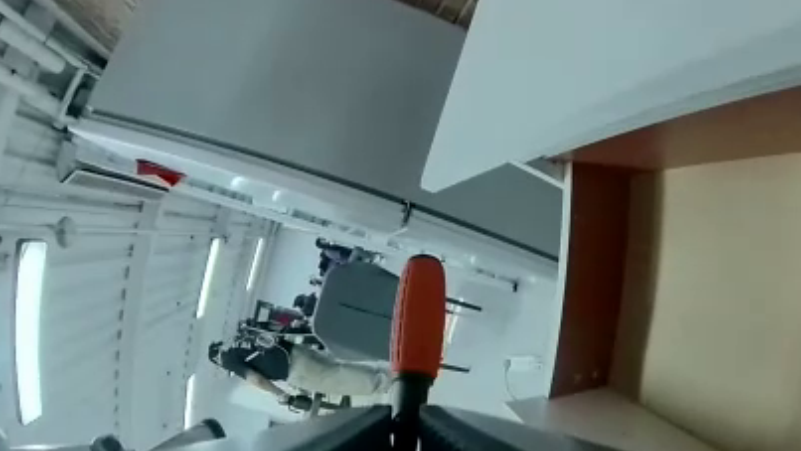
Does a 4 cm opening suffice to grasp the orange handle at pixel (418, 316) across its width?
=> yes
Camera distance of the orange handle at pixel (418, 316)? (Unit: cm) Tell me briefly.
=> In this image, the depth of the orange handle at pixel (418, 316) is roughly 12.3 cm.
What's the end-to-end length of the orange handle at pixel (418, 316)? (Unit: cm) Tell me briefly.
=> The estimated length of the orange handle at pixel (418, 316) is 4.9 cm.
